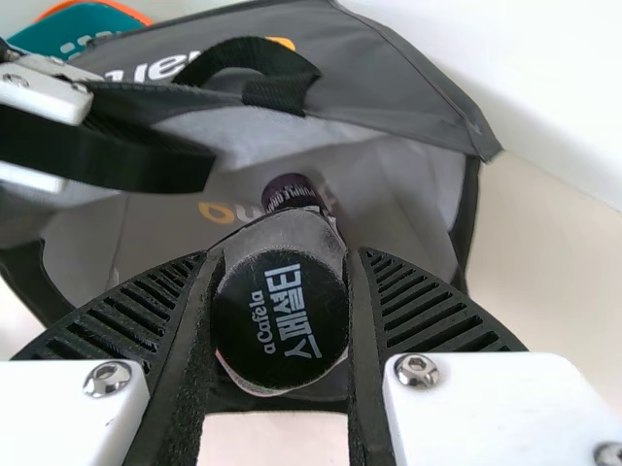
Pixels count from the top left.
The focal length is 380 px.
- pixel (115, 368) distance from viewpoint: 6.4 centimeters
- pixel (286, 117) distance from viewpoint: 20.4 centimeters
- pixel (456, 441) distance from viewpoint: 5.2 centimeters
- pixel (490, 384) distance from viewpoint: 6.1 centimeters
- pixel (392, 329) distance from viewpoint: 8.2 centimeters
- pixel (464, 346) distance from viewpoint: 7.5 centimeters
